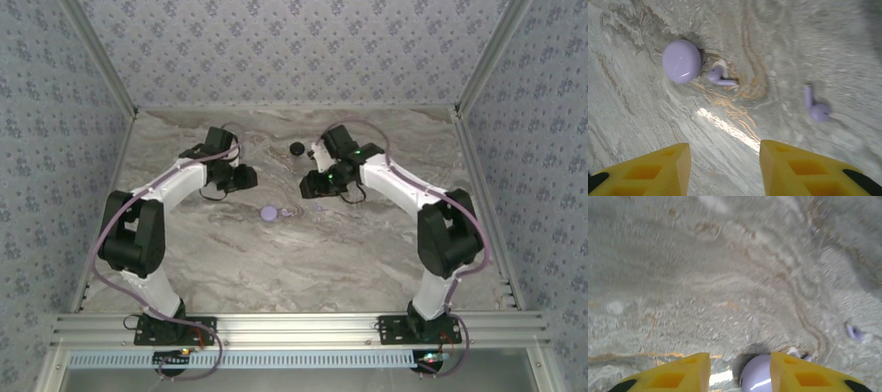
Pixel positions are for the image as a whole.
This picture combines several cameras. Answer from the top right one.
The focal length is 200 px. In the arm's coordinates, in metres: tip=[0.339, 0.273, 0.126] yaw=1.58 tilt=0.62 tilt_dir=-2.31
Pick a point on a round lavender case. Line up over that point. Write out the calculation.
Round lavender case: at (682, 61)
Going straight down, the gripper lands at: (776, 108)
Offset right in the image ≈ -0.096 m
Offset up in the image ≈ 0.049 m
Image right, in the arm's axes = (cos(yaw), sin(yaw)) = (cos(1.58), sin(1.58)) = (-0.009, 1.000)
Image up, in the arm's axes = (-sin(yaw), cos(yaw)) = (-1.000, -0.009)
Move = offset right × image right + offset up × image up = -0.096 × (-0.009, 1.000) + 0.049 × (-1.000, -0.009) = (-0.048, -0.096) m
Target = tip + move = (0.339, 0.273) + (-0.048, -0.096) = (0.291, 0.177) m
Distance to move = √((-0.048)² + (-0.096)²) = 0.107 m
Lined up before moving (within 0.02 m)? 0.107 ≥ 0.02, so no
